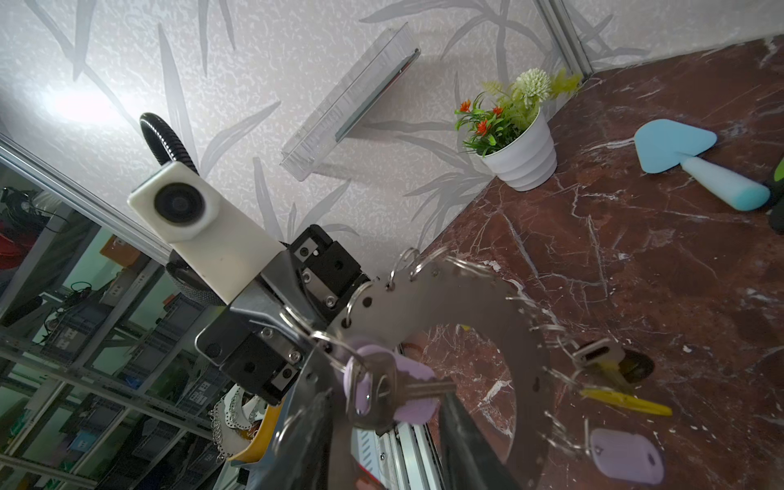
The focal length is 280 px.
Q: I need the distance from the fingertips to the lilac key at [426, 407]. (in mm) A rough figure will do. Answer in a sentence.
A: The lilac key at [426, 407] sits 16 mm from the gripper's fingertips.
